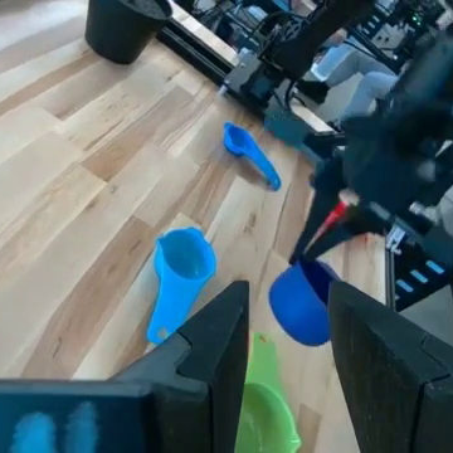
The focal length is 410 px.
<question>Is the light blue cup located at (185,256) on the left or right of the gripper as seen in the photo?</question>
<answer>left</answer>
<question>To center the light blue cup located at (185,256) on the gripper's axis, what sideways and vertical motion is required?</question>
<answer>left: 91 mm / down: 129 mm</answer>
